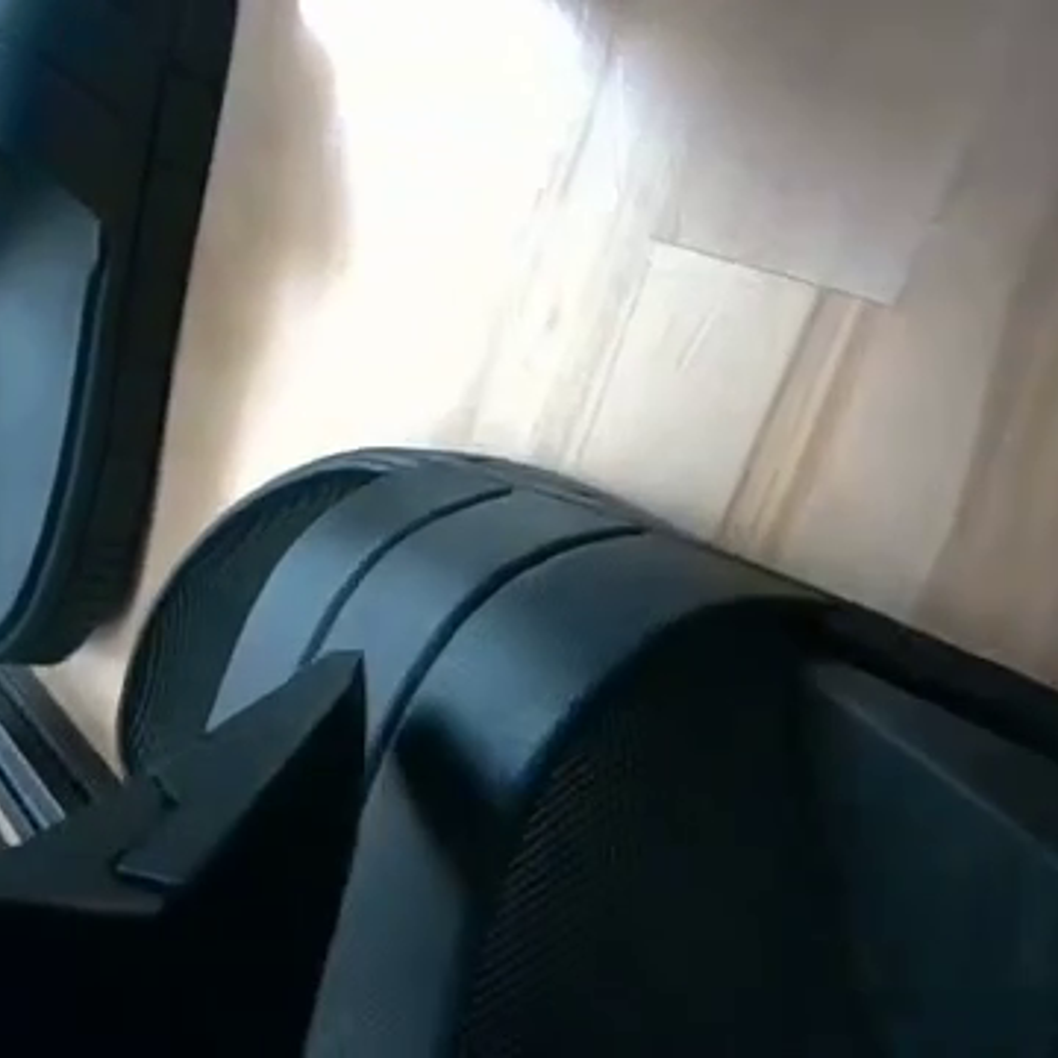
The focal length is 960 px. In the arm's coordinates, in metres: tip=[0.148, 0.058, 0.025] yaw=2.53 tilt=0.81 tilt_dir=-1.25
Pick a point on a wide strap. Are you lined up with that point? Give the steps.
Wide strap: at (559, 636)
Spot straight below the gripper: (593, 703)
Gap right in the image ≈ 0.003 m
Gap up in the image ≈ 0.008 m
Image right, in the arm's axes = (cos(yaw), sin(yaw)) = (cos(2.53), sin(2.53)) = (-0.819, 0.574)
Image up, in the arm's axes = (-sin(yaw), cos(yaw)) = (-0.574, -0.819)
Move = gap right × image right + gap up × image up = 0.003 × (-0.819, 0.574) + 0.008 × (-0.574, -0.819) = (-0.007, -0.005) m
Target = tip + move = (0.148, 0.058) + (-0.007, -0.005) = (0.141, 0.053) m
Length of the move = √((-0.007)² + (-0.005)²) = 0.009 m
Lined up (within 0.02 m)? 0.009 < 0.02, so yes
